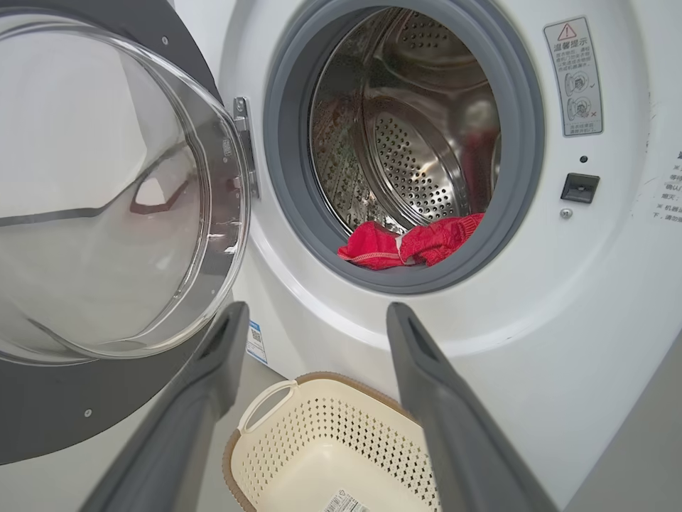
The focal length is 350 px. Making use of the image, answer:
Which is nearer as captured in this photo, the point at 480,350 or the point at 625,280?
the point at 625,280

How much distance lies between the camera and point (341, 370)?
1.816ft

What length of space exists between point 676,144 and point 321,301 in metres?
0.415

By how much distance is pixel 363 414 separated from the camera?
52.9 cm

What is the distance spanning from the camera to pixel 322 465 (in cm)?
54.9

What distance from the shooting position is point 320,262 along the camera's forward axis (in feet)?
1.683

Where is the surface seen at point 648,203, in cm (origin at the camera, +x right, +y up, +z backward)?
(21.2, 3.6, -25.7)

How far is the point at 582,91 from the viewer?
27.1 centimetres

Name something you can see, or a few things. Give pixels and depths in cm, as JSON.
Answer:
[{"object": "basket", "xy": [315, 426], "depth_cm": 57.0}]

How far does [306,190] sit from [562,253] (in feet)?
1.120

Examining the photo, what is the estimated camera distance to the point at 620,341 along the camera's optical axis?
11.76 inches

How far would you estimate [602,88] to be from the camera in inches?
10.39

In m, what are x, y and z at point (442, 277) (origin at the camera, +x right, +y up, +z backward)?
(0.110, -0.024, -0.397)

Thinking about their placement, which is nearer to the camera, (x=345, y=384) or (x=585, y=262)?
(x=585, y=262)

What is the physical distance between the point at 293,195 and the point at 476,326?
296 mm

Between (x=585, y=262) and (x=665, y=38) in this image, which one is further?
(x=585, y=262)

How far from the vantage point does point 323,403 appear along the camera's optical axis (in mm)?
559

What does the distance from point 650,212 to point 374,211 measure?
55.8 centimetres
